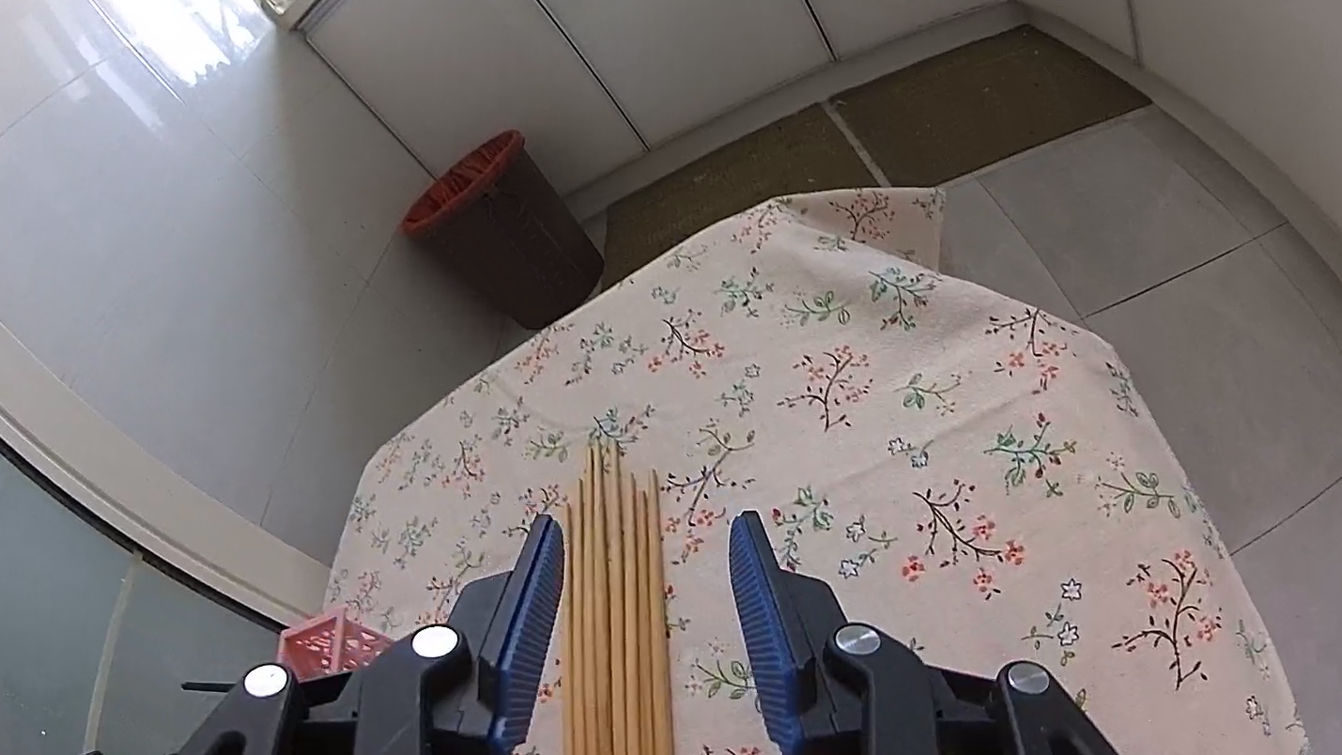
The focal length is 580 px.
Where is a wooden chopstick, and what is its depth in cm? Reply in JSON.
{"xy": [656, 538], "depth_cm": 30.8}
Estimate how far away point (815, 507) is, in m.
0.270
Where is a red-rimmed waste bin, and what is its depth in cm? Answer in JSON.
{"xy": [495, 220], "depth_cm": 86.3}
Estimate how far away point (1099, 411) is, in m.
0.208
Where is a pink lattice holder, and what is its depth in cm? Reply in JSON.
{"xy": [307, 648], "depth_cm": 28.3}
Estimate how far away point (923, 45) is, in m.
0.866
